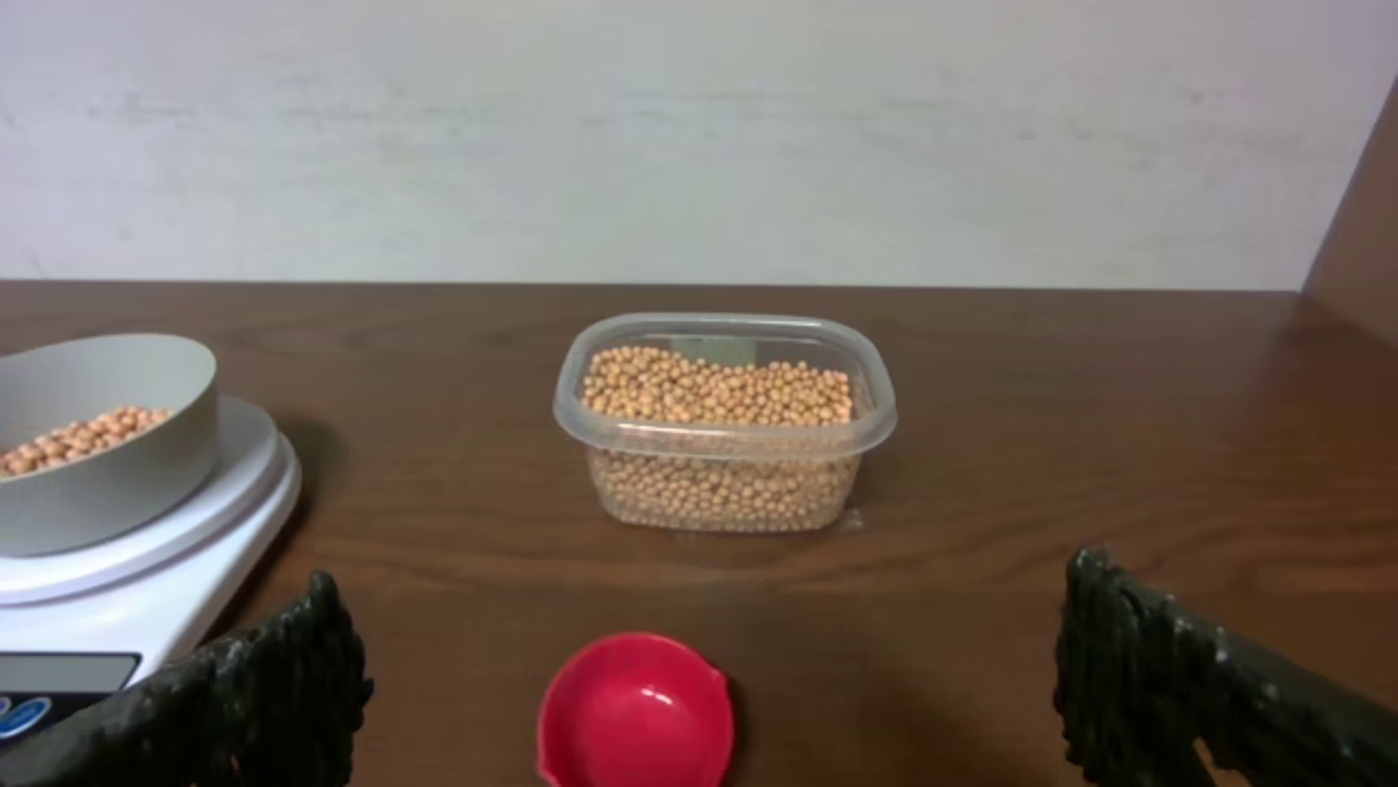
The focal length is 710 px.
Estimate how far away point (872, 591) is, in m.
0.326
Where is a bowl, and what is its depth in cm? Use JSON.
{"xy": [75, 503], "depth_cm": 26.8}
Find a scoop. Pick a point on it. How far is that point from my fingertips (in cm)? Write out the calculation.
Where the fingertips would meet: pixel (690, 650), depth ≈ 9.5 cm
Scoop: pixel (638, 711), depth ≈ 25.5 cm
Ahead = object depth - fingertip depth = 25.5 - 9.5 = 16.0 cm
Right of the fingertips ≈ -1.9 cm
Down from the fingertips ≈ 8.1 cm
Distance = √(ahead² + right² + down²) = √(16.0² + (-1.9)² + 8.1²) = 18.0 cm
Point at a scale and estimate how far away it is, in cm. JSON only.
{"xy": [110, 604], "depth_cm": 28.2}
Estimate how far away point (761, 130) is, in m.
0.561
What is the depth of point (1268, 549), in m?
0.351
